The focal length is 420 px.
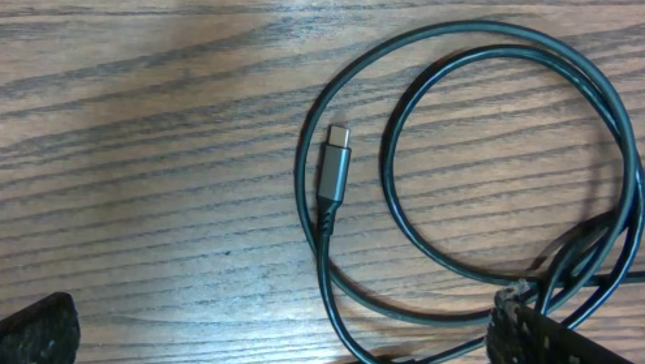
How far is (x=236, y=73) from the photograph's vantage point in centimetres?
15.1

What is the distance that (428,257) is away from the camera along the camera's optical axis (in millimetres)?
193

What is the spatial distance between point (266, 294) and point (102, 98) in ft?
0.342

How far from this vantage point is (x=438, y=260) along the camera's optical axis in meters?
0.191

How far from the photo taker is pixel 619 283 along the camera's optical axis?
20.0cm

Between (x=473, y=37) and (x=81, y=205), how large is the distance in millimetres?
164

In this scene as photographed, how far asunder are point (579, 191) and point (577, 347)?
141mm

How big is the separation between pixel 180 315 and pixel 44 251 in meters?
0.061

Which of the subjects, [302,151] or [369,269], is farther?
[369,269]

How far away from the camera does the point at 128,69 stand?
14.4 centimetres

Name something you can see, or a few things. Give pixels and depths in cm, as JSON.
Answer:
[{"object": "silvery plug", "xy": [334, 161], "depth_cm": 16.3}]

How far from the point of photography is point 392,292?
197mm

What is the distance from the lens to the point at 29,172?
150 millimetres

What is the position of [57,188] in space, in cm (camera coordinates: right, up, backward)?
(-10.1, -0.3, -15.4)

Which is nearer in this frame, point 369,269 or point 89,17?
point 89,17

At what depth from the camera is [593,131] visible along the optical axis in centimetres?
18.5

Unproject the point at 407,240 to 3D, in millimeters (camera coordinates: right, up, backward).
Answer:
(36, -25, -189)

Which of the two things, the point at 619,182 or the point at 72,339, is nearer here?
the point at 72,339
